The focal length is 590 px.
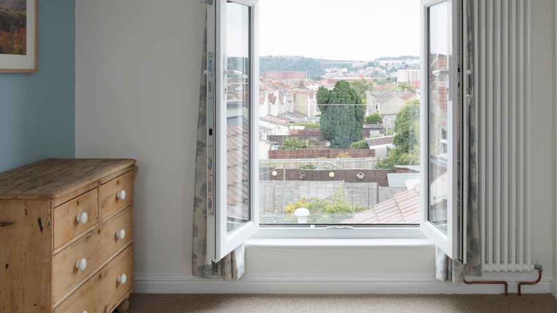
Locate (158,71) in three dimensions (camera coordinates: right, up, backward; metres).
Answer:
(-0.81, 0.58, -4.08)

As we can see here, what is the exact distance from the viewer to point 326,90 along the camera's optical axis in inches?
172

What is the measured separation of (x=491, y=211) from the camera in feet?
12.8

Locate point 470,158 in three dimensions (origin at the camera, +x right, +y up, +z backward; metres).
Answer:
(1.27, -0.02, -3.85)

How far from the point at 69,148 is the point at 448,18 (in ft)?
8.55

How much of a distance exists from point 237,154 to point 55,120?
1167 millimetres

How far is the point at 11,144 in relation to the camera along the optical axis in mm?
3318

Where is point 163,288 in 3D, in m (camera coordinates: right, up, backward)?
(-0.80, -0.92, -4.16)

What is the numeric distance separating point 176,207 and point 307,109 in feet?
3.86

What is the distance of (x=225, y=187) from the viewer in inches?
145

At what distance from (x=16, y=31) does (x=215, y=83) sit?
111 cm

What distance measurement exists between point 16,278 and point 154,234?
1.59 metres

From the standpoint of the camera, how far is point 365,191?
14.3 ft

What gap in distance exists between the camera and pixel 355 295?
4.08 m

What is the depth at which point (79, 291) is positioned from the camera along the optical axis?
2.91m

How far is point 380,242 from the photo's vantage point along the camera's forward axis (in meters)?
4.19

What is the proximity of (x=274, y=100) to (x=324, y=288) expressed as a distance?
4.61 feet

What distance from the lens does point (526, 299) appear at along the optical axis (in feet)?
12.7
